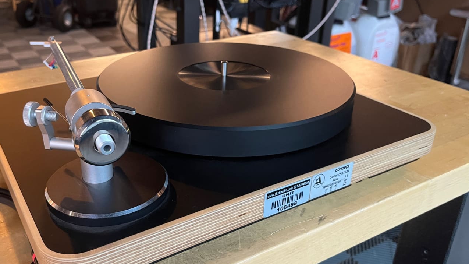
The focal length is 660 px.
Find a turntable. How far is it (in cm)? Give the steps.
Pixel: (184, 151)
Opposite edges: (7, 179), (427, 123)
Span in pixels = √((427 − 7)² + (179 − 123)²) = 424 px
Actual span ≈ 42.0 cm
Depth = focal length × actual span ÷ span in pixels = 660 × 42.0 ÷ 424 = 65.4 cm
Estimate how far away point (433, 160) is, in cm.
72.5
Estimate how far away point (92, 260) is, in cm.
56.9
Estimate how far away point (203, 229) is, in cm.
60.6
